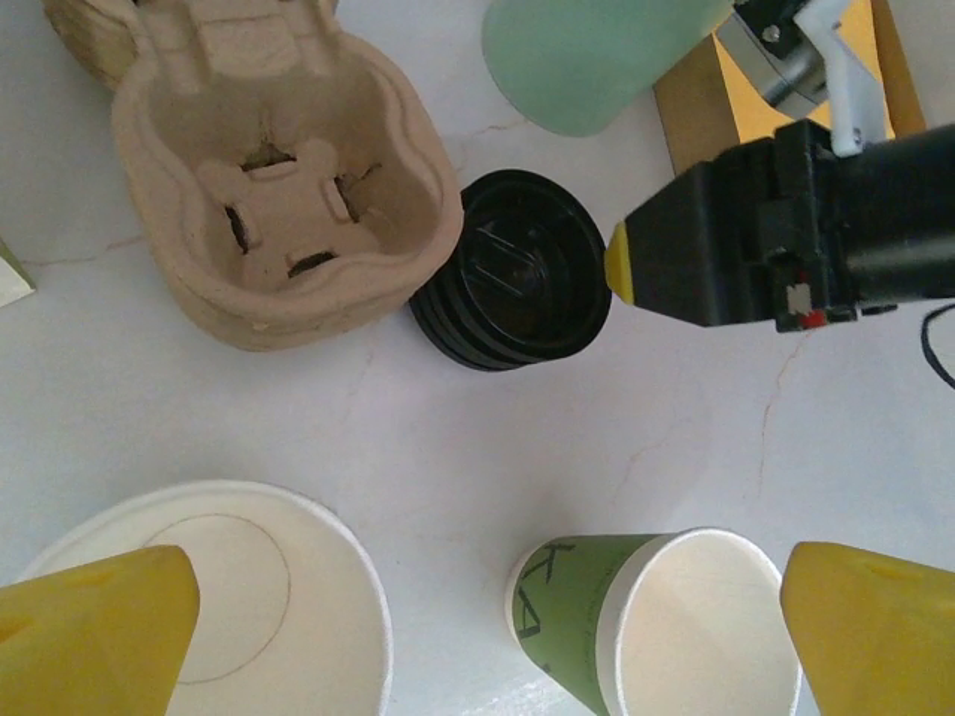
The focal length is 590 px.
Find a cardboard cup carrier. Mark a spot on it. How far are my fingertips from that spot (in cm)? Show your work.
Where the fingertips would meet: at (488, 575), depth: about 9.4 cm
Cardboard cup carrier: at (276, 179), depth: about 23.6 cm
Forward = object depth - fingertip depth = 23.6 - 9.4 = 14.2 cm
Right of the fingertips: about -8.3 cm
Down from the fingertips: about -10.6 cm
Total distance = sqrt(forward^2 + right^2 + down^2) = sqrt(14.2^2 + (-8.3)^2 + (-10.6)^2) = 19.6 cm
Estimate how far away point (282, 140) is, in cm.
23.4
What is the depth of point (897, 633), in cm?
7.0
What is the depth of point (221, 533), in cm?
24.7
